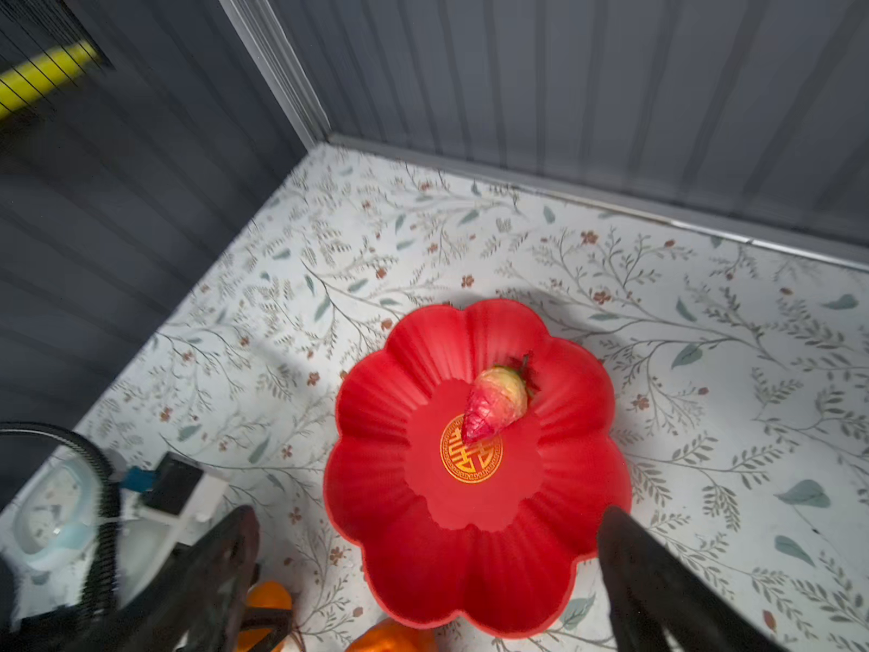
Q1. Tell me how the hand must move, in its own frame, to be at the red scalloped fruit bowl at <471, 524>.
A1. 3.8 centimeters to the right / 20.5 centimeters down / 14.6 centimeters forward

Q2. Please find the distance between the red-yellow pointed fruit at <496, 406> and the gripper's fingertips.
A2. 22.5 centimeters

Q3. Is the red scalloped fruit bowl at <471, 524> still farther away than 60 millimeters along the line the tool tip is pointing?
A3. Yep

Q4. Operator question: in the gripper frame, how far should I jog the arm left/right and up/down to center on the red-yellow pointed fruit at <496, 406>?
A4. 6.0 centimeters to the right / 11.5 centimeters down

